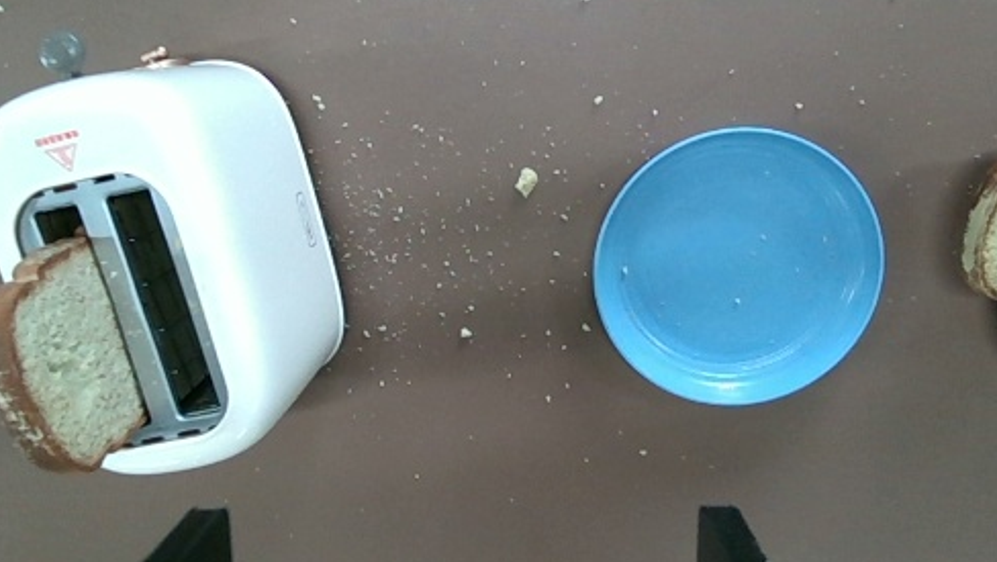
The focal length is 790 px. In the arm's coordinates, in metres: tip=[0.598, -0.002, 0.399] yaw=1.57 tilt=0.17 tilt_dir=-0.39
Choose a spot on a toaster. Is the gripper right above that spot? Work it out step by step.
Toaster: at (244, 215)
Spot straight below the gripper: (539, 171)
Offset right in the image: about -0.157 m
Offset up in the image: about 0.002 m
Image right, in the arm's axes = (cos(yaw), sin(yaw)) = (cos(1.57), sin(1.57)) = (0.001, 1.000)
Image up, in the arm's axes = (-sin(yaw), cos(yaw)) = (-1.000, 0.001)
Move = offset right * image right + offset up * image up = -0.157 * (0.001, 1.000) + 0.002 * (-1.000, 0.001) = (-0.002, -0.157) m
Target = tip + move = (0.598, -0.002) + (-0.002, -0.157) = (0.596, -0.159) m
Length of the move = sqrt((-0.002)^2 + (-0.157)^2) = 0.157 m
Lined up (within 0.02 m)? 0.157 >= 0.02, so no
